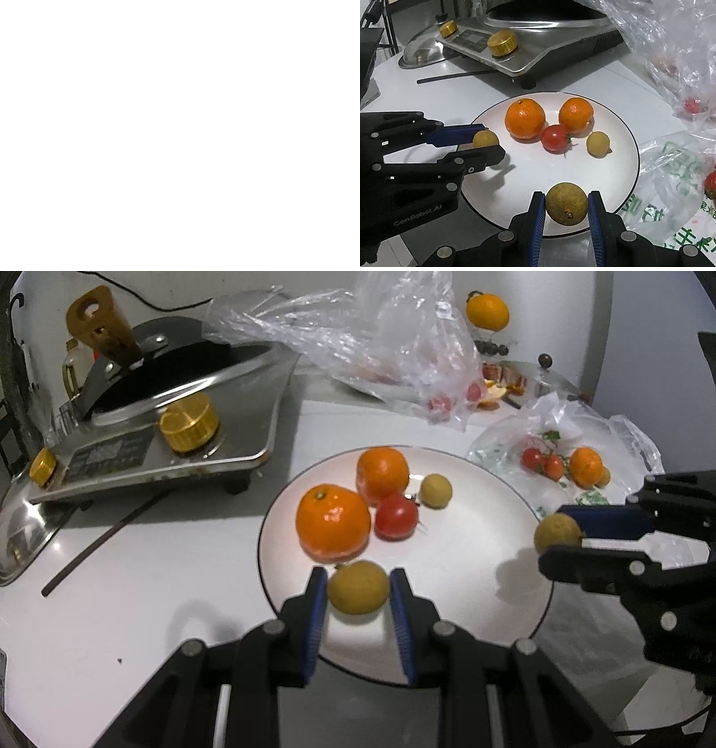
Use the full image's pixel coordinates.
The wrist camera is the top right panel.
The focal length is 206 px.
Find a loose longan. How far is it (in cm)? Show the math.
Pixel: (597, 143)
Opposite edges: (596, 131), (600, 158)
Size in pixels = √((600 - 596)² + (158 - 131)²) = 27 px
True size ≈ 2.8 cm
Depth = focal length · true size / size in pixels = 206 · 2.8 / 27 = 21.4 cm
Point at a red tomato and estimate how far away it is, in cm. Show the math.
Pixel: (554, 138)
Opposite edges: (551, 125), (558, 153)
Size in pixels = √((558 - 551)² + (153 - 125)²) = 29 px
True size ≈ 2.9 cm
Depth = focal length · true size / size in pixels = 206 · 2.9 / 29 = 20.6 cm
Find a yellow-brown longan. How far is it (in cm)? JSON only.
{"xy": [485, 139], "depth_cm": 17.1}
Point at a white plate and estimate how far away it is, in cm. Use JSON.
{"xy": [535, 172], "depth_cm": 19.9}
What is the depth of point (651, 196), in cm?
19.0
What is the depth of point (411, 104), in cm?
28.6
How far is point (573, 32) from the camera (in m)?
0.290
